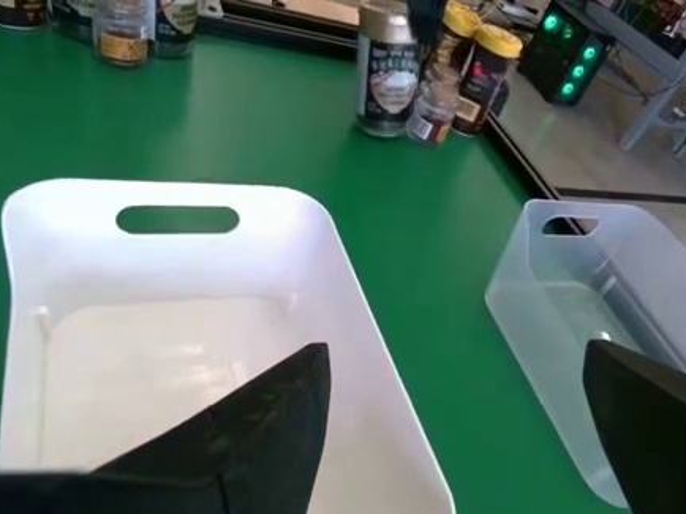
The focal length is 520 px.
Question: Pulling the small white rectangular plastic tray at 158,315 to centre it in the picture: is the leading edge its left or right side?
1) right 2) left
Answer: 1

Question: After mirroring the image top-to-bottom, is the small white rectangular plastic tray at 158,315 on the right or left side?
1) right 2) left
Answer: 2

